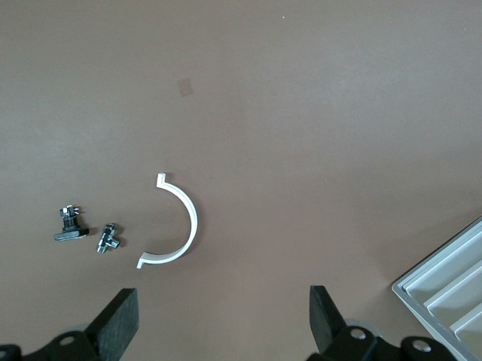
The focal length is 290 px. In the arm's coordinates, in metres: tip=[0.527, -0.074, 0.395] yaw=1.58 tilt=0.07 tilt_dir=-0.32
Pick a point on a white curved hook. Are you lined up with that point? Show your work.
White curved hook: pixel (151, 259)
Going straight down, the gripper lands at: (242, 184)
Error right in the picture: about -0.182 m
Error up in the picture: about -0.143 m
Picture right, in the arm's axes = (cos(yaw), sin(yaw)) = (cos(1.58), sin(1.58)) = (-0.009, 1.000)
Picture up, in the arm's axes = (-sin(yaw), cos(yaw)) = (-1.000, -0.009)
Move = error right * picture right + error up * picture up = -0.182 * (-0.009, 1.000) + (-0.143) * (-1.000, -0.009) = (0.145, -0.181) m
New position = tip + move = (0.527, -0.074) + (0.145, -0.181) = (0.672, -0.255) m
Length of the move = sqrt(0.145^2 + (-0.181)^2) = 0.232 m
Lined up (within 0.02 m)? 0.232 >= 0.02, so no
